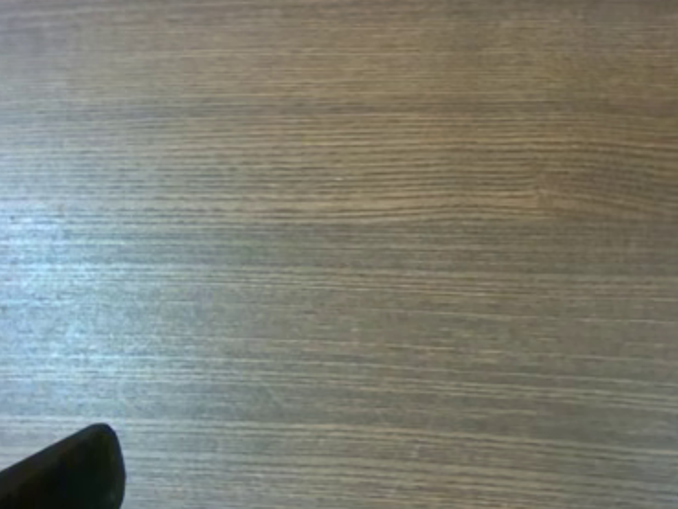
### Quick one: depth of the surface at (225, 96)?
about 28.2 cm

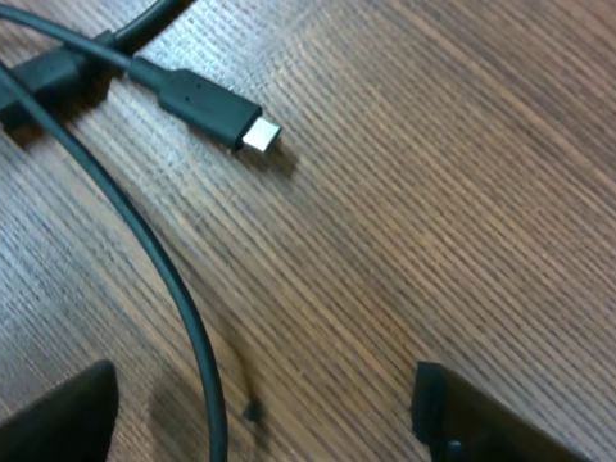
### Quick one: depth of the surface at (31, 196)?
about 11.2 cm

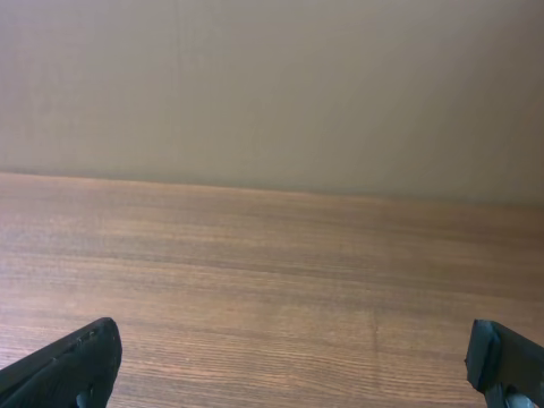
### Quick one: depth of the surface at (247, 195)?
about 62.2 cm

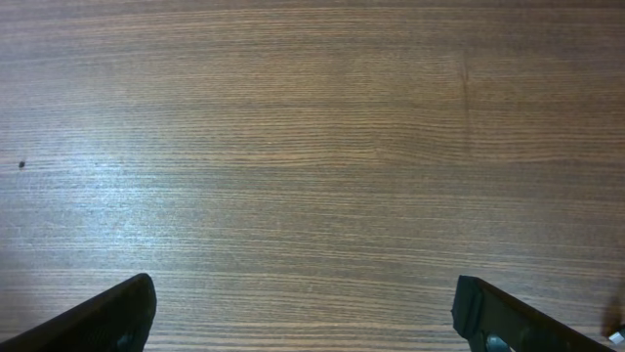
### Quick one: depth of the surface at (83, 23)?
about 30.0 cm

